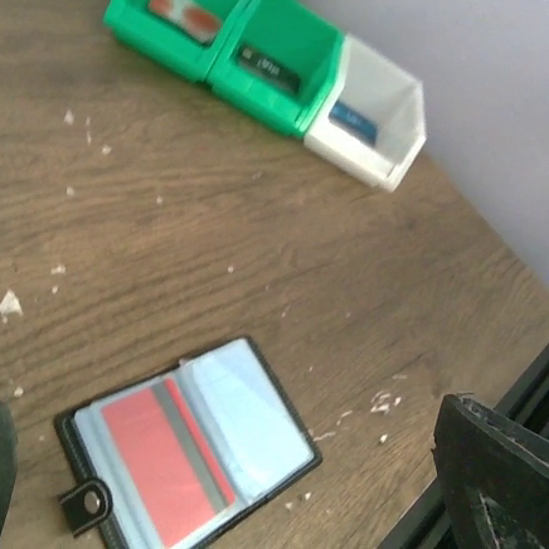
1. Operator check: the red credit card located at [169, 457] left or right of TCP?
left
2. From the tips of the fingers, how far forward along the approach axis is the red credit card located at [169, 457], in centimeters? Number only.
14.4
